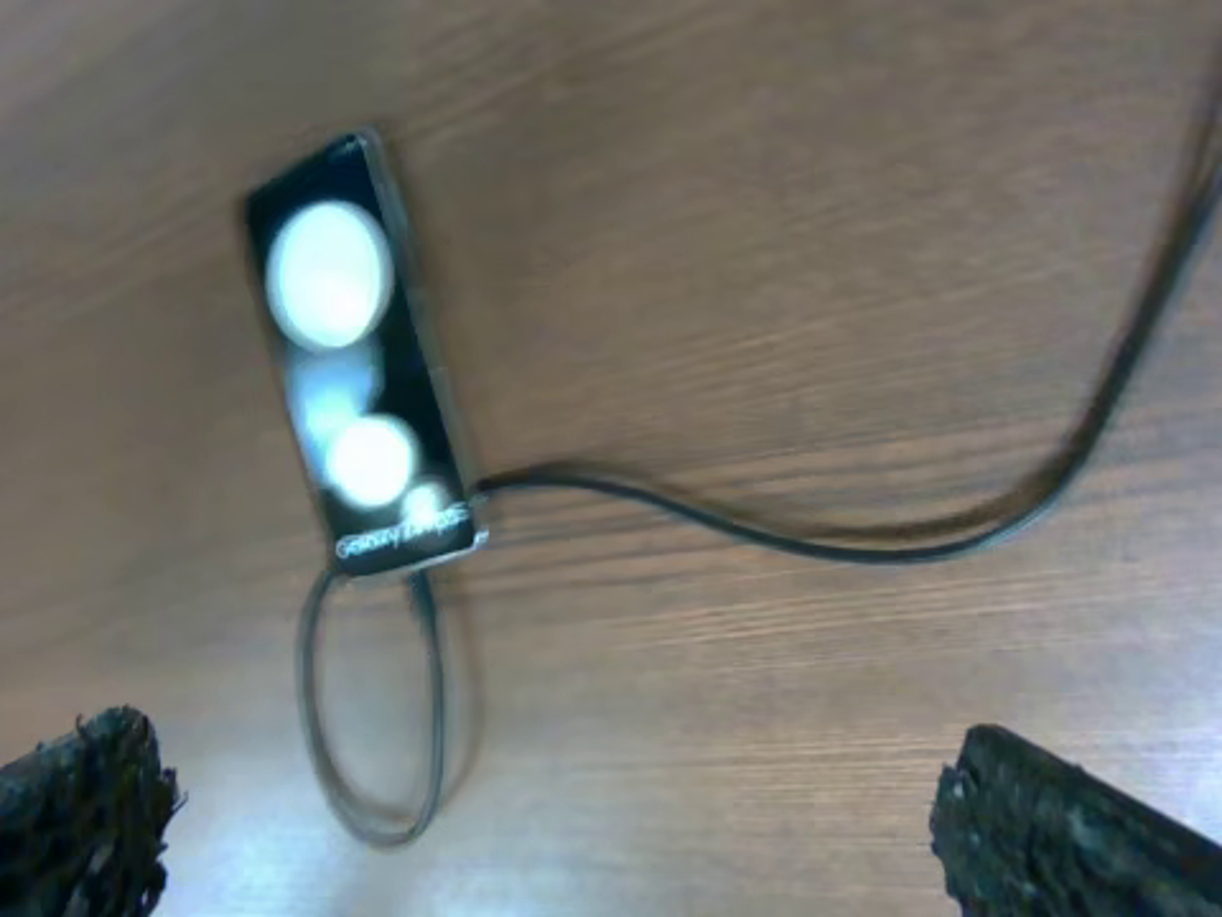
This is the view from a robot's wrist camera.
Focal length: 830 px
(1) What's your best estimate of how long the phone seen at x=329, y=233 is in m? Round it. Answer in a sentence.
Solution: Judging from the image, the phone seen at x=329, y=233 is about 0.17 m long.
